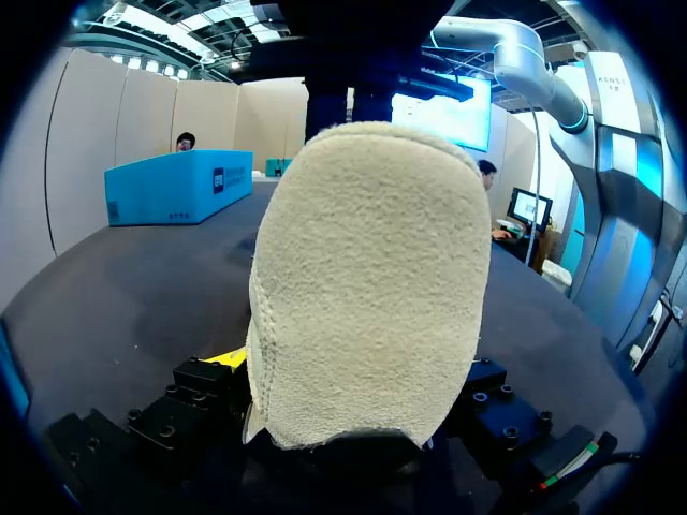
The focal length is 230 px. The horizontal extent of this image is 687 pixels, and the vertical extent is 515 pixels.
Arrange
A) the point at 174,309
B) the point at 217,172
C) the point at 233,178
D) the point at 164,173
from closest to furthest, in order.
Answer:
the point at 174,309 < the point at 164,173 < the point at 217,172 < the point at 233,178

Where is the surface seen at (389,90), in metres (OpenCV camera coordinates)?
(0.024, -0.085, 0.087)

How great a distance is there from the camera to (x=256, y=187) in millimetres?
816

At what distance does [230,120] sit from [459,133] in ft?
7.94

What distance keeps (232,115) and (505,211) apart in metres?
3.40

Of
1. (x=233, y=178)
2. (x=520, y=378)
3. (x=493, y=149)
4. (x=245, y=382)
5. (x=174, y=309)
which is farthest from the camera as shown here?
(x=493, y=149)

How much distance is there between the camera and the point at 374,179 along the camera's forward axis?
0.04 m

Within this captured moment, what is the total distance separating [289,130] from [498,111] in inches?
92.91

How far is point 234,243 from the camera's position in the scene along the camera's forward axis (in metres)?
0.30

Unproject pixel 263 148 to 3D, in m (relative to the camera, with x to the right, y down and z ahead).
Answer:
(-0.871, -1.284, 2.211)

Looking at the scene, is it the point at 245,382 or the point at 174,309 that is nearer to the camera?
the point at 245,382

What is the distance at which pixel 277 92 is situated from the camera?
6.336ft

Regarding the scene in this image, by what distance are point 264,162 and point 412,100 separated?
1.68 m

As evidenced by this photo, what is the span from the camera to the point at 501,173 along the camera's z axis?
1.93 m

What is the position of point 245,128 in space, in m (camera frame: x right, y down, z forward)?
(-1.110, -1.562, 2.122)

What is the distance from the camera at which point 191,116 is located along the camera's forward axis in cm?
167.5

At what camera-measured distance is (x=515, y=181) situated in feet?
6.36

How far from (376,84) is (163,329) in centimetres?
21.4

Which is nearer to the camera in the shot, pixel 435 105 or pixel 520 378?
pixel 520 378

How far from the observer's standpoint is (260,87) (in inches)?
75.26

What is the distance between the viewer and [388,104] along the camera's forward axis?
0.304 feet

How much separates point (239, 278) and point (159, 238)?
22.1 centimetres

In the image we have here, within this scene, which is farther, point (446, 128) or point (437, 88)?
point (446, 128)
